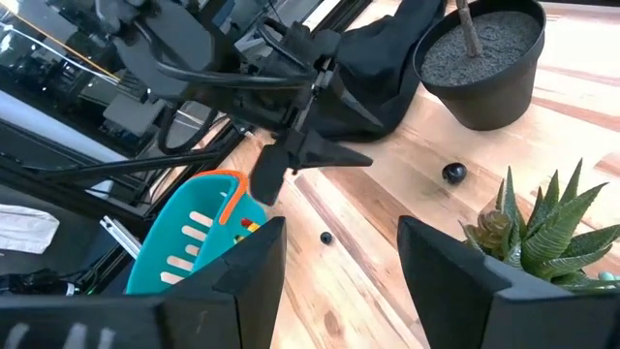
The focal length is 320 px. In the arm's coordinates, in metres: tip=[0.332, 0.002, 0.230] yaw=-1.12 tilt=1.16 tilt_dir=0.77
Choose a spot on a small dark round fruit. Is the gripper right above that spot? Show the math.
Small dark round fruit: pixel (455, 170)
Going straight down, the gripper lands at: (497, 346)
Offset right in the image: about 0.018 m (measured parallel to the ground, though from here the point appears left of the landing spot)
Offset up in the image: about 0.166 m
Image right, in the arm's axes = (cos(yaw), sin(yaw)) = (cos(-1.12), sin(-1.12)) = (0.436, -0.900)
Image up, in the arm's axes = (-sin(yaw), cos(yaw)) = (0.900, 0.436)
Move = offset right * image right + offset up * image up = 0.018 * (0.436, -0.900) + 0.166 * (0.900, 0.436) = (0.157, 0.056) m
New position = tip + move = (0.332, 0.002) + (0.157, 0.056) = (0.489, 0.058) m
Length of the move = sqrt(0.157^2 + 0.056^2) = 0.167 m
Lined up (within 0.02 m)? 0.167 >= 0.02, so no
